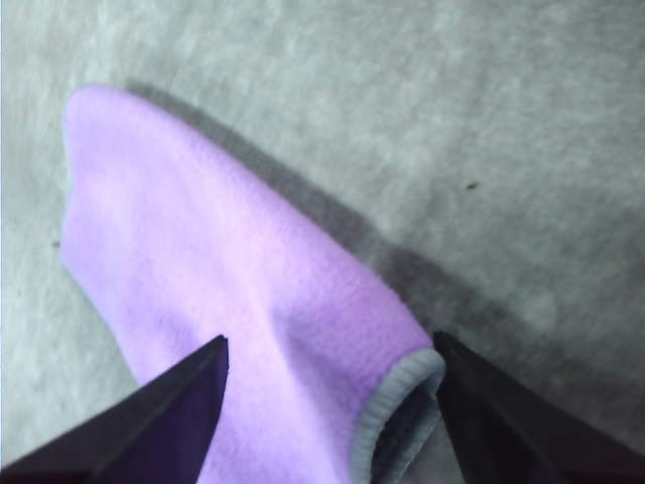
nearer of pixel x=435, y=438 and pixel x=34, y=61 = pixel x=435, y=438
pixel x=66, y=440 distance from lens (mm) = 75
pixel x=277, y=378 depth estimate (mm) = 146
